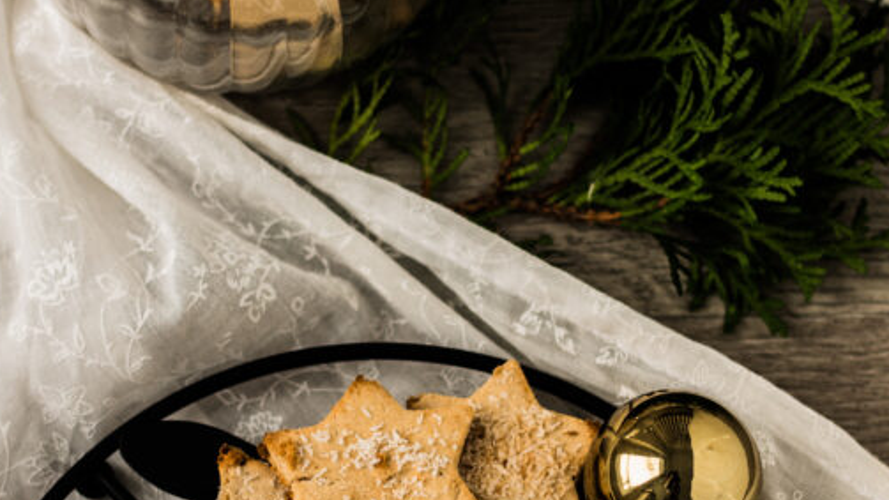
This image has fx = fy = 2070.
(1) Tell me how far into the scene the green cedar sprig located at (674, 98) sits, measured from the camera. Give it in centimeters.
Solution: Roughly 64.3 centimeters.
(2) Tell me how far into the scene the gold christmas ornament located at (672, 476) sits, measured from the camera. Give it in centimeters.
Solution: Roughly 54.9 centimeters.
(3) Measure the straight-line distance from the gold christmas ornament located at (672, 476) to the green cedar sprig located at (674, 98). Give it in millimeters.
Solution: Roughly 148 millimeters.
